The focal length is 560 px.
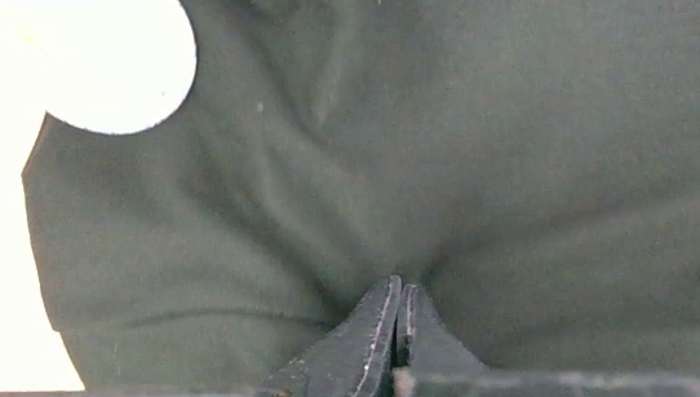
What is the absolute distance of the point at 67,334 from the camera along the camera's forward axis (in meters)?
0.169

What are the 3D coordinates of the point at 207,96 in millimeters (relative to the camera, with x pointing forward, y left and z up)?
(154, 37, 27)

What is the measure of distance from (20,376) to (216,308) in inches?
2.72

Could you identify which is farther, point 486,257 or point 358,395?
point 486,257

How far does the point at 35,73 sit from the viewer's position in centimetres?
16.0

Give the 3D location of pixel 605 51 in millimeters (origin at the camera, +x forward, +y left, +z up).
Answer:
(138, -66, 38)

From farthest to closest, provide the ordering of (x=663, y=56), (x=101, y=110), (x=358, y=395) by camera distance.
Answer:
(x=101, y=110) → (x=663, y=56) → (x=358, y=395)

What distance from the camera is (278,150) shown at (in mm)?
152

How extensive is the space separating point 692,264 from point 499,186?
0.192ft

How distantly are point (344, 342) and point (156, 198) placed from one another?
0.082 meters

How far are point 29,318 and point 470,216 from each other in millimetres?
132

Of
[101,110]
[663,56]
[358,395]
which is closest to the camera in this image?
[358,395]

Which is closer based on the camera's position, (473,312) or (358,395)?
(358,395)

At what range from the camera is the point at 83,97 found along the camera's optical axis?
15.9cm

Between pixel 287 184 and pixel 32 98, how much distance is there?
0.242ft

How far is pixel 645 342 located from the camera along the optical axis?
144 mm

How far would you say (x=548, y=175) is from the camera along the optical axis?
0.469ft

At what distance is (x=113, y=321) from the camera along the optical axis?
164 millimetres

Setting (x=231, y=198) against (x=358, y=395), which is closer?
(x=358, y=395)

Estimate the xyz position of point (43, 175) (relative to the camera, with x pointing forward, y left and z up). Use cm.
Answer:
(16.6, 8.4, 0.6)

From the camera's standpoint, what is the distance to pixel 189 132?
15.7 centimetres

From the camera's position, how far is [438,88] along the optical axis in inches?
5.66

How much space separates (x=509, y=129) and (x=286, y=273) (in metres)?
0.072
